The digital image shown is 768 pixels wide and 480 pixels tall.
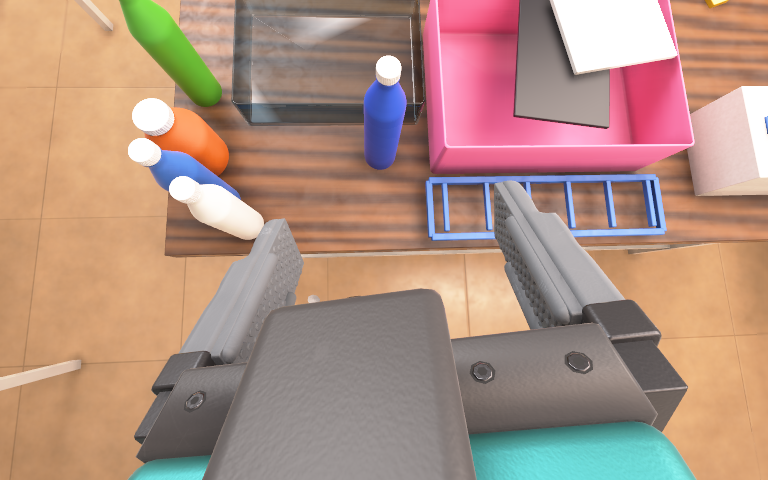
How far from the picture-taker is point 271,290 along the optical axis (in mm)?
130

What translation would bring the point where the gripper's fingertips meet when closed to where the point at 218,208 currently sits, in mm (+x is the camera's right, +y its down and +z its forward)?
(-255, -41, 350)

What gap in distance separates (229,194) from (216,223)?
0.165 ft

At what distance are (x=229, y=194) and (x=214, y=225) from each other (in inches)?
2.21

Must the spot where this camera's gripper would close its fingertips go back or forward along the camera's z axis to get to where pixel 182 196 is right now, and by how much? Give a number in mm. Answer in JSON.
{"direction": "forward", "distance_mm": 287}

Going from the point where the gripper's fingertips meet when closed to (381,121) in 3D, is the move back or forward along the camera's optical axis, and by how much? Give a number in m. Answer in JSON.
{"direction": "forward", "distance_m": 0.364}

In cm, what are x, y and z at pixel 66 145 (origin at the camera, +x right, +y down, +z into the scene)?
(-139.0, -41.4, 146.1)

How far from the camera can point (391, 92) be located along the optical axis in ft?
1.57

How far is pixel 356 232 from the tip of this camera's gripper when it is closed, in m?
0.56

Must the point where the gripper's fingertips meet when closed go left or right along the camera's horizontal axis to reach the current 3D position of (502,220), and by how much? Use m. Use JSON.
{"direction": "right", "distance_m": 0.046}

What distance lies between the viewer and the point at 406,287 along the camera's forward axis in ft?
4.75

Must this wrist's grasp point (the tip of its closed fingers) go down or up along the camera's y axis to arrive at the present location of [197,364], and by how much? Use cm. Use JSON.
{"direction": "down", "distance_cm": 4.1}

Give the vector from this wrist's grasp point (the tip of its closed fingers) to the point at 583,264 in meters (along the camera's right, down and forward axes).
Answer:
(0.054, 0.014, -0.063)

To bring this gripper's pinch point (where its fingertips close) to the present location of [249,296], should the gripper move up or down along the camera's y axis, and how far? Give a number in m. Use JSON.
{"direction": "down", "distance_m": 0.026}

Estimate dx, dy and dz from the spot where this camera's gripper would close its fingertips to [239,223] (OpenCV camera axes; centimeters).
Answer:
(-25.6, -2.2, 42.6)

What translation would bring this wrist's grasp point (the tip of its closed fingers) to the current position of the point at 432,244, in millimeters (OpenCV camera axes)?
(101, 16, 559)

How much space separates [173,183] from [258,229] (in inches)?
9.30

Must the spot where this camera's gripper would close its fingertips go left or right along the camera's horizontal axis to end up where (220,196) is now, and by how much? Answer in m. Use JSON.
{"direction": "left", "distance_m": 0.253}

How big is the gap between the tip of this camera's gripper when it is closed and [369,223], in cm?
56.1

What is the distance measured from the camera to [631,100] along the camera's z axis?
0.77 m
